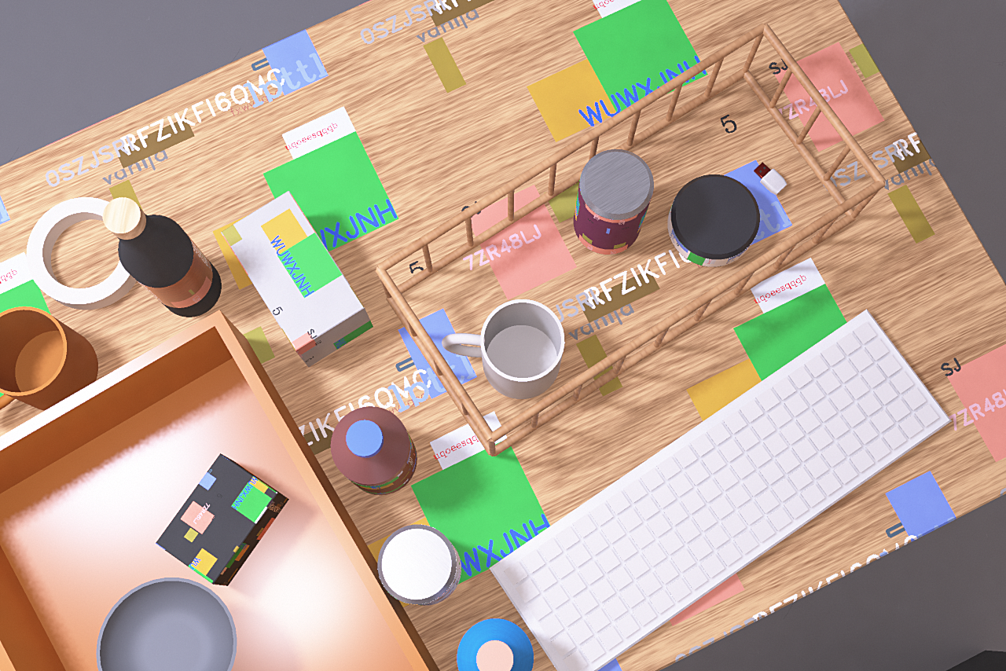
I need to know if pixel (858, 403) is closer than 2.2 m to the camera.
Yes.
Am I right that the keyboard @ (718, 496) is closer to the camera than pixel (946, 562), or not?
Yes.
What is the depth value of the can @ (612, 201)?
1.15 m.
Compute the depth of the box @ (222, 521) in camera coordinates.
1.15 m.
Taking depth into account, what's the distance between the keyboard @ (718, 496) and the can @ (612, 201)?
0.29 m.
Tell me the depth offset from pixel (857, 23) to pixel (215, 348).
-0.84 m.
